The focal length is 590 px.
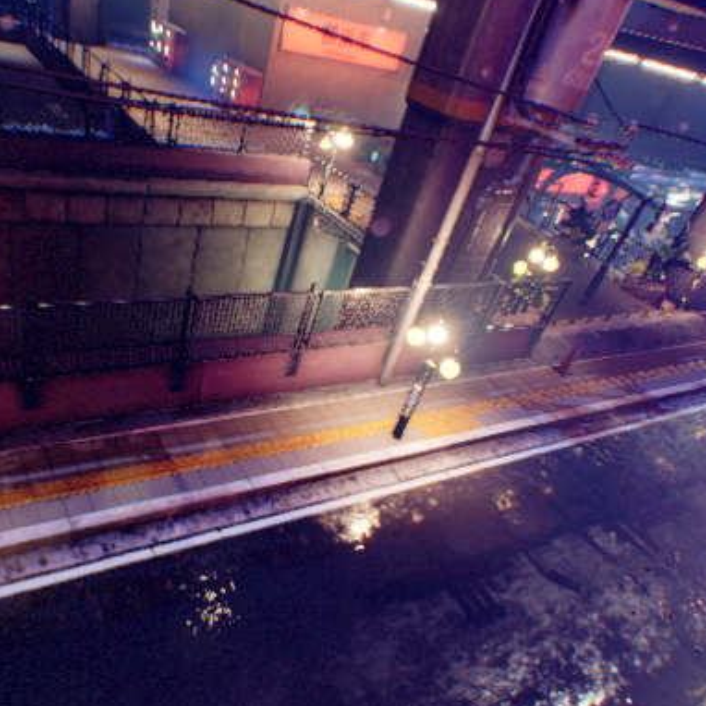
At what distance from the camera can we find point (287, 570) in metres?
7.97

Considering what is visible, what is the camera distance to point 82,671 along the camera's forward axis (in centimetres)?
583

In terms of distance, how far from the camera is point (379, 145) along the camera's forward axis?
27.8 metres

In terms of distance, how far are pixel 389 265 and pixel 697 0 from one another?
14375 mm

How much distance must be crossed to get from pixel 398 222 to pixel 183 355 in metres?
5.95

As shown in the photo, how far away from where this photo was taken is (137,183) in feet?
59.0

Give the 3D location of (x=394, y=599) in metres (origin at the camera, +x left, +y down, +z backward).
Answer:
(-0.56, 3.50, -8.16)

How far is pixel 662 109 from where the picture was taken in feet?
230

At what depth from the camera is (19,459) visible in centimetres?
779

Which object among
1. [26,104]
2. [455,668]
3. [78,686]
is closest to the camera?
[78,686]

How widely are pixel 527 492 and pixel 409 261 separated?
5.44 meters

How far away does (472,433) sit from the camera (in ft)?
39.6

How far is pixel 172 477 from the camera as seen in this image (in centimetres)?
847

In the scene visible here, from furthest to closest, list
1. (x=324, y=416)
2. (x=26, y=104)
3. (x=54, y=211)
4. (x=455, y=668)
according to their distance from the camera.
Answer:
(x=26, y=104)
(x=54, y=211)
(x=324, y=416)
(x=455, y=668)

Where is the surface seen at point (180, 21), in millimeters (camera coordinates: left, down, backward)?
(9758, -18023, -33765)

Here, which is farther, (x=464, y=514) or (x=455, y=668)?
(x=464, y=514)

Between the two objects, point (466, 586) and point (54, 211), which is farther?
point (54, 211)

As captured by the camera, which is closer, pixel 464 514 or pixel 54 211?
pixel 464 514

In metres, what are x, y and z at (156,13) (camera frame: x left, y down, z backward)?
(15.15, -25.25, -46.02)

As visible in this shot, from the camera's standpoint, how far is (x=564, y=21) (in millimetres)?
8698

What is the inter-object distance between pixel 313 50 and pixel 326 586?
26085mm

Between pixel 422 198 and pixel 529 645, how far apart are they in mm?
8537

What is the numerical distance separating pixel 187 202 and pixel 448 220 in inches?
453
